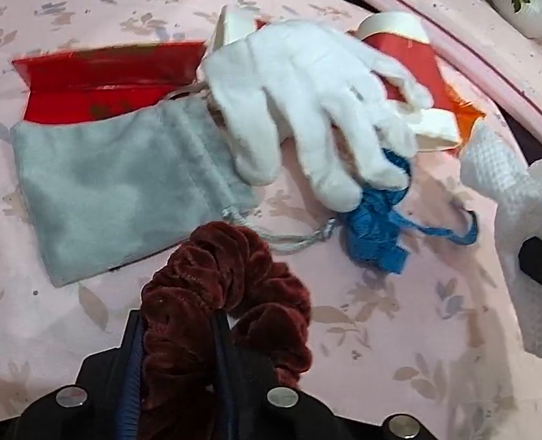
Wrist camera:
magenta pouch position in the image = Magenta pouch not found.
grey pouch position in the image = 116,184
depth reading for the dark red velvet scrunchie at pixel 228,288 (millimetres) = 131
